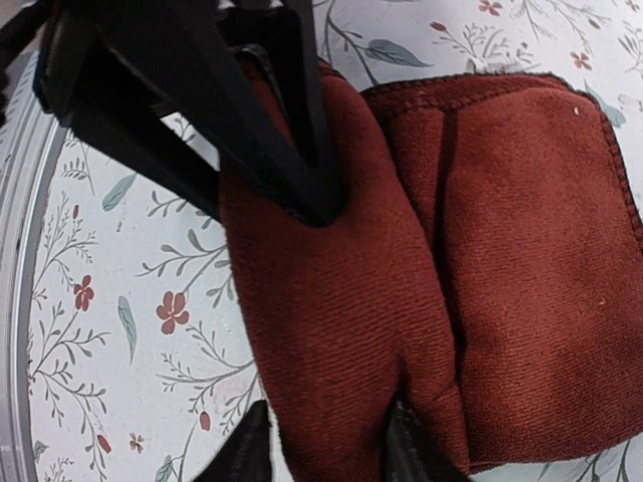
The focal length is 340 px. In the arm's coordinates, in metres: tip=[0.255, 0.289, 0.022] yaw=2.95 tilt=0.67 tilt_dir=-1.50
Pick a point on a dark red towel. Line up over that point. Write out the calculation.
Dark red towel: pixel (489, 176)
Spot straight below the gripper: (327, 414)
Gap right in the image ≈ 0.056 m
Gap up in the image ≈ 0.073 m
Image right, in the arm's axes = (cos(yaw), sin(yaw)) = (cos(2.95), sin(2.95)) = (-0.982, 0.190)
Image up, in the arm's axes = (-sin(yaw), cos(yaw)) = (-0.190, -0.982)
Move = gap right · image right + gap up · image up = 0.056 · (-0.982, 0.190) + 0.073 · (-0.190, -0.982) = (-0.069, -0.061) m
Target = tip + move = (0.255, 0.289) + (-0.069, -0.061) = (0.186, 0.228) m
Distance to move = √((-0.069)² + (-0.061)²) = 0.092 m
Already lined up (within 0.02 m)? 0.092 ≥ 0.02, so no
